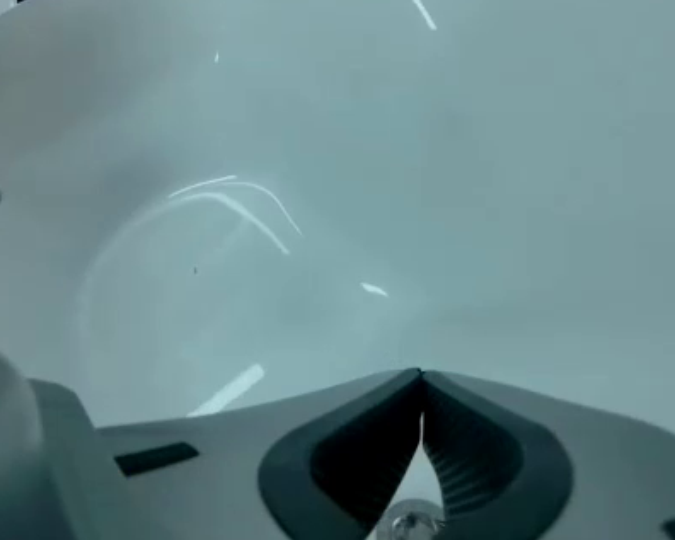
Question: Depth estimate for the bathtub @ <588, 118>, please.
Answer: 91 millimetres

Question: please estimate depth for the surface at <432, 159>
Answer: 204 millimetres

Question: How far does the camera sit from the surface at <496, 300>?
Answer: 201 millimetres

